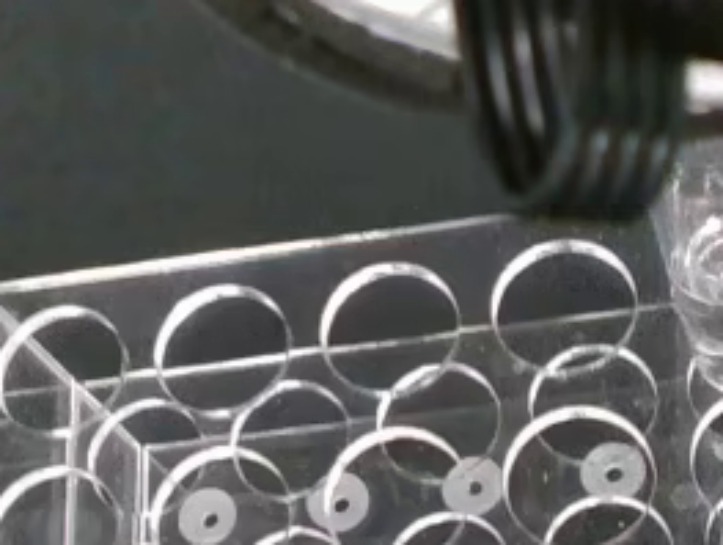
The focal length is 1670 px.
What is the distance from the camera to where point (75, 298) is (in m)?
0.244

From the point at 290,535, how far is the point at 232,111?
0.091 metres

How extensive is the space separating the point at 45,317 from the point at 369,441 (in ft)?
0.226

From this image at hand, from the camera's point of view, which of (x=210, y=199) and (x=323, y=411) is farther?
(x=210, y=199)

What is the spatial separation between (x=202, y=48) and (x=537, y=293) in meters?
0.092

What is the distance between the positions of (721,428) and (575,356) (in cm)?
2.8

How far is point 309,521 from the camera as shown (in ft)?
0.942

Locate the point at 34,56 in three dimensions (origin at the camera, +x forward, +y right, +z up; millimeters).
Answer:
(351, -67, 44)

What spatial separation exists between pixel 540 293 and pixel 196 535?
0.242ft

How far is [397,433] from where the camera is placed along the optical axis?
0.952 ft

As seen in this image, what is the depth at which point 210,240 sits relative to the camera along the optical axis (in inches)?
12.67

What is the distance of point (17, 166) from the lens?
340 mm

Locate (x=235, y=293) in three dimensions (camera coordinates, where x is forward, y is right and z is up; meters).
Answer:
(0.246, -0.019, -0.003)

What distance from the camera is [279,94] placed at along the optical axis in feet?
1.091

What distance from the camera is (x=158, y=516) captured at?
294 mm

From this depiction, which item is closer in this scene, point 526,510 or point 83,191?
point 526,510

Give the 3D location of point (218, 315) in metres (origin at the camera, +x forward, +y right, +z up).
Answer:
(0.299, -0.026, -0.008)

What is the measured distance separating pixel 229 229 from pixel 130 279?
0.081 m

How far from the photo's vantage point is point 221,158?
1.081ft

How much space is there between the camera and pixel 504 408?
0.945 ft

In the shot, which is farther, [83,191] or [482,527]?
[83,191]
